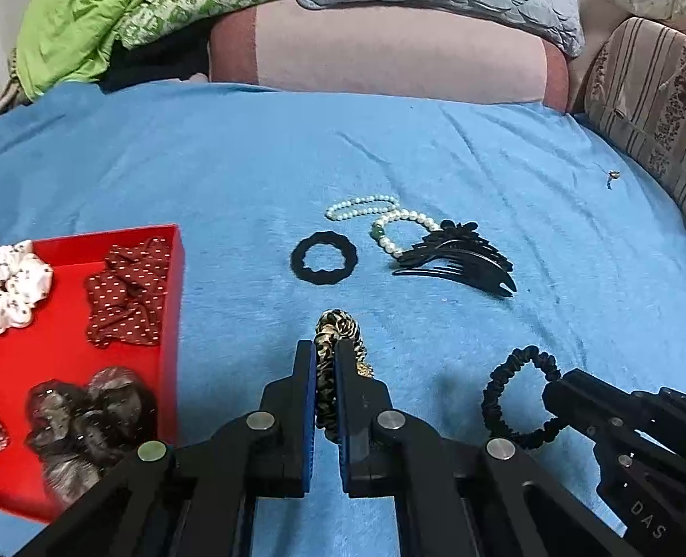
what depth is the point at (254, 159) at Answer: roughly 0.397m
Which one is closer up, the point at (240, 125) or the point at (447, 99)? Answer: the point at (240, 125)
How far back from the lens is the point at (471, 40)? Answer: roughly 0.555m
